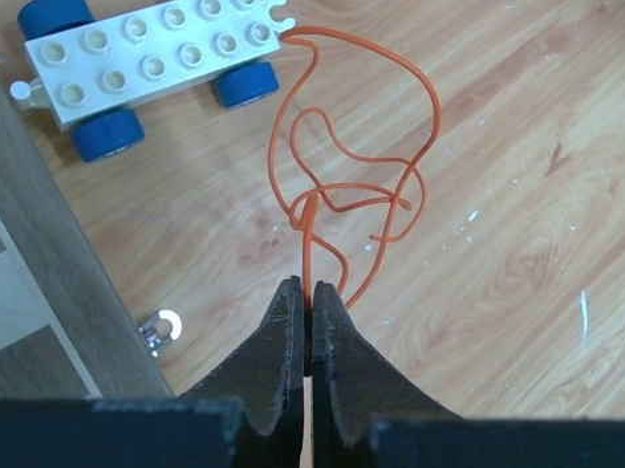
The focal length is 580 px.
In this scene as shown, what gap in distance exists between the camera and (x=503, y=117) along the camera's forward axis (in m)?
0.335

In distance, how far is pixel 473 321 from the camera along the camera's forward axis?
322 mm

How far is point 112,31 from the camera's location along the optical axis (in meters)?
0.218

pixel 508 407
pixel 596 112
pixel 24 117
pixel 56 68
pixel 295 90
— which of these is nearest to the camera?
pixel 56 68

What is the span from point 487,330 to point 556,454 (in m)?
0.308

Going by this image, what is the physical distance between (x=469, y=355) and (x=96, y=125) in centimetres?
22.6

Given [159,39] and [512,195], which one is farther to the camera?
[512,195]

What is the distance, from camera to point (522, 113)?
13.42 inches

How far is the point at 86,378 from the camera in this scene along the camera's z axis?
21.5cm

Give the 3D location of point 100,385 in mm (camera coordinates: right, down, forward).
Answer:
(-80, 57, 217)

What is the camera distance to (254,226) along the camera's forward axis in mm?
270

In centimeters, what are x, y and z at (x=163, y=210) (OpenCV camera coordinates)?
(-6.5, -1.1, 25.3)

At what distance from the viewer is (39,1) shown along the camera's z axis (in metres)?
0.211

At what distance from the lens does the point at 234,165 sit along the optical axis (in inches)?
10.48

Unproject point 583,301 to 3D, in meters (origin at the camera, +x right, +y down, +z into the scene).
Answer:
(0.170, 0.042, 0.358)

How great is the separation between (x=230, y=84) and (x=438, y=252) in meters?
0.145

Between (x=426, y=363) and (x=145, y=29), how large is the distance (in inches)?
8.42

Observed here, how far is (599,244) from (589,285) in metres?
0.028

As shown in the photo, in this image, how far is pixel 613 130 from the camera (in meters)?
0.374

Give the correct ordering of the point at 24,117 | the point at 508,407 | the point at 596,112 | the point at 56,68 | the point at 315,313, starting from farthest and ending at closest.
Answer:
the point at 596,112
the point at 508,407
the point at 24,117
the point at 56,68
the point at 315,313

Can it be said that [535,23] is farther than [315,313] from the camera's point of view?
Yes

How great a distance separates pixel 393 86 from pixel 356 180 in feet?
0.184

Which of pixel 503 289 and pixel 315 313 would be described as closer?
pixel 315 313
